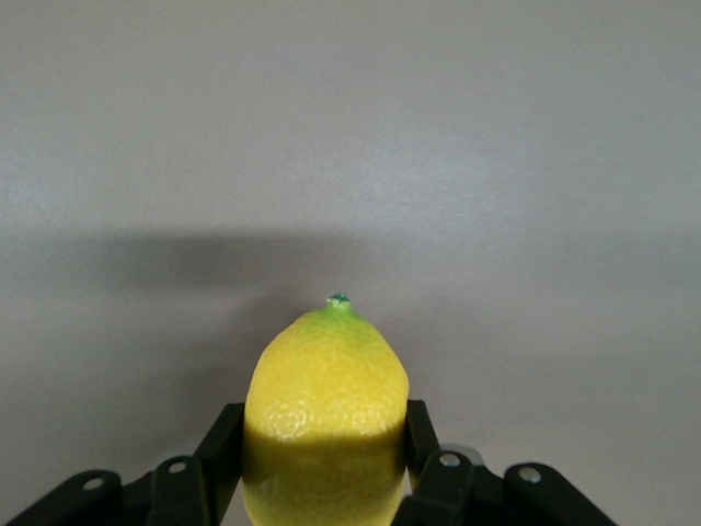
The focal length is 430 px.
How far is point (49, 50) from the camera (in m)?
0.20
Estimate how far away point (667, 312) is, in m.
0.22
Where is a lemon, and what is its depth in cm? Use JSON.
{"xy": [326, 397], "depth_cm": 12.7}
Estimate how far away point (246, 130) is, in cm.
20.5
